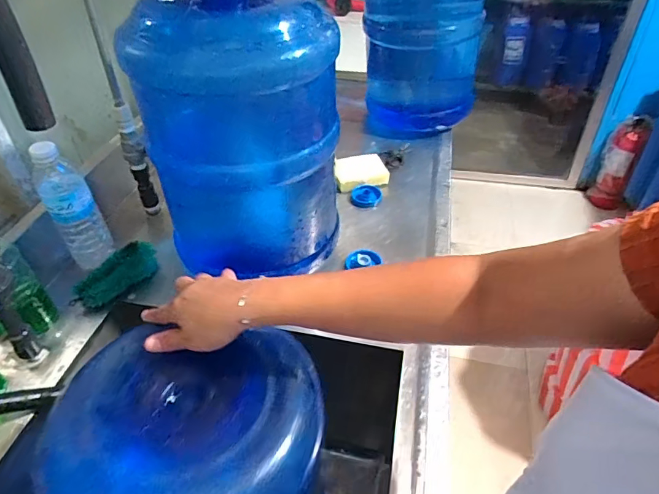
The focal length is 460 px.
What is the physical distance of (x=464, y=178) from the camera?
2258 mm

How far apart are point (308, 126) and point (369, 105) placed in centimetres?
61.0

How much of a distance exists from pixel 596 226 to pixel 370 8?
141.1 cm

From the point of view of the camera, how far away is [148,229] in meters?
0.84

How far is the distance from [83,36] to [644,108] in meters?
2.15

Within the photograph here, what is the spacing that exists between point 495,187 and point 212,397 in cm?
207.4

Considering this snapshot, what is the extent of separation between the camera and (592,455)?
26.9 centimetres

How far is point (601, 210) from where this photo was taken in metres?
2.17

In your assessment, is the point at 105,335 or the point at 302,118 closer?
the point at 302,118

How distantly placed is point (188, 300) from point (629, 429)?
36.7 centimetres

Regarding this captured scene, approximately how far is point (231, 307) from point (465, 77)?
855 millimetres

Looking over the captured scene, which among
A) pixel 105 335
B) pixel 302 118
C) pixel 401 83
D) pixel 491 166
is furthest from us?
pixel 491 166

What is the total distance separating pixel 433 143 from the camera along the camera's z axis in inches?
38.83

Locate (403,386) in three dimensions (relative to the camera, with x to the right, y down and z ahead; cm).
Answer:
(9.6, 17.7, 59.4)

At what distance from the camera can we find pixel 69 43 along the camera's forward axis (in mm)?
803

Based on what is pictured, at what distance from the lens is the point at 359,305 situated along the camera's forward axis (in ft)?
1.35

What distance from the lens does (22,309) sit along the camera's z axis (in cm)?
61.4

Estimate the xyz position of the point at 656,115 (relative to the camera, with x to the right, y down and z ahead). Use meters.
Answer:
(1.434, -0.577, 1.929)

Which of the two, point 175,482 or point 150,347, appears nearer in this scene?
point 175,482

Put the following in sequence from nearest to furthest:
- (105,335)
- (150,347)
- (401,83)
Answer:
(150,347)
(105,335)
(401,83)

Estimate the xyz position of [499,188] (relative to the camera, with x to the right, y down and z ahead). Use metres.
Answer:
(0.845, -0.294, 2.237)

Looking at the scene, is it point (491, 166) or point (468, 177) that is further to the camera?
point (491, 166)

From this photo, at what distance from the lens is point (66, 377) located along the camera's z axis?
0.61m
